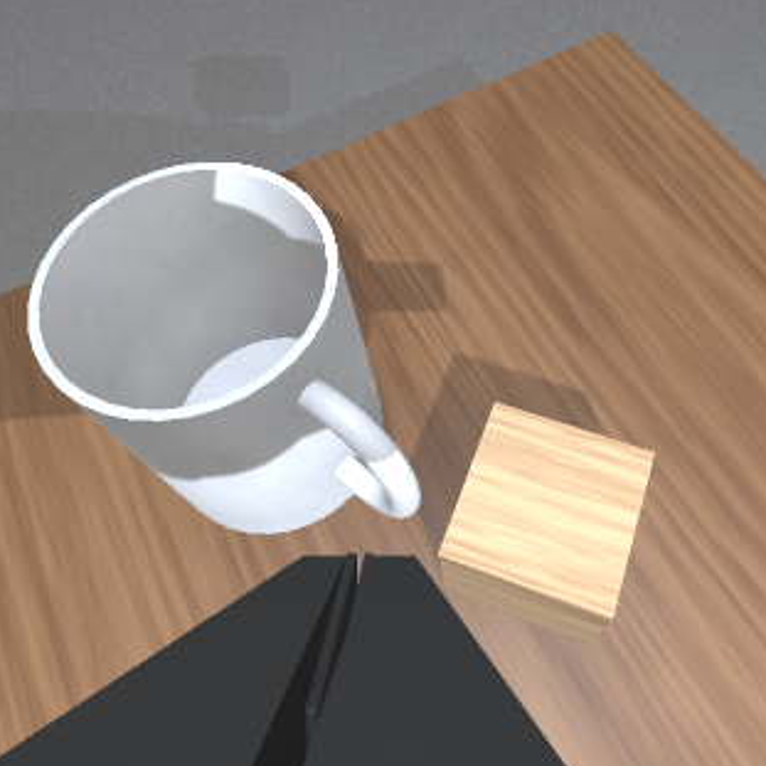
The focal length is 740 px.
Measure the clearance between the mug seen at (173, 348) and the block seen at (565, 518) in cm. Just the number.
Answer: 1.1
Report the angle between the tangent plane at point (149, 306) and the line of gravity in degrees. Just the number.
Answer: 0
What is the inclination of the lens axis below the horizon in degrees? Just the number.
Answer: 63
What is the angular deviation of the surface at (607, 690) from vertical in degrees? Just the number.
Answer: 90
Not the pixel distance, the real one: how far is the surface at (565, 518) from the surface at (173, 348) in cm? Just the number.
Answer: 16.3
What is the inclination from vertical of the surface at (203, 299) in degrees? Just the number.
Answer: 0
